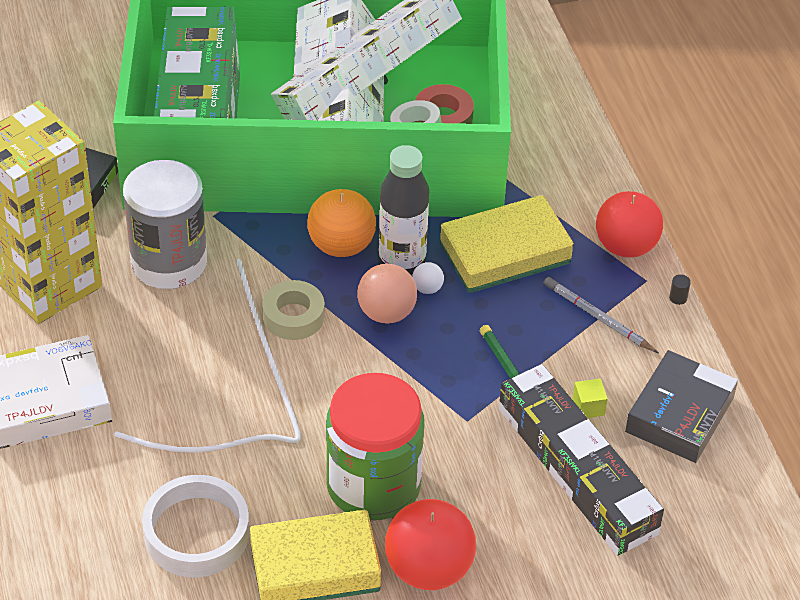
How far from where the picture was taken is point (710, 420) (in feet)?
6.181

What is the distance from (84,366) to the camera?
6.256 feet

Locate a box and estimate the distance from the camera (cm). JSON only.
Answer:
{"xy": [681, 406], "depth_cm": 189.4}

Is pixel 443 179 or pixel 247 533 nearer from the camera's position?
pixel 247 533

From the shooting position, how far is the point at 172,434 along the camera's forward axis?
1894 mm

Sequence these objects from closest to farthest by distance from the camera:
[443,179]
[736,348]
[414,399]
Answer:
[414,399] → [443,179] → [736,348]

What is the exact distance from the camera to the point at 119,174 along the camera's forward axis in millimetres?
2039

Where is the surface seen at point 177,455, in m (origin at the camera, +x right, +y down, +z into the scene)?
(-0.201, 0.140, 1.879)

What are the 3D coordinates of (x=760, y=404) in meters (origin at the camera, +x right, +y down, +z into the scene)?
(0.539, 0.156, 3.113)

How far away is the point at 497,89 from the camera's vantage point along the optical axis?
6.737 feet

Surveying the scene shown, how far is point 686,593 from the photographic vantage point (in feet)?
5.893

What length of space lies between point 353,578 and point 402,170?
39.2cm

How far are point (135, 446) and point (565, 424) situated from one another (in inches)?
15.31

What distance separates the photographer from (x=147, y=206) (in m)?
1.929

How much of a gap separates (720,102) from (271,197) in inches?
64.60

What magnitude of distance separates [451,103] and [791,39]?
1626 millimetres

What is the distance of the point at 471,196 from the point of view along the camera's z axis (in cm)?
205.9

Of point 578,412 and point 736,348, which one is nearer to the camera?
point 578,412
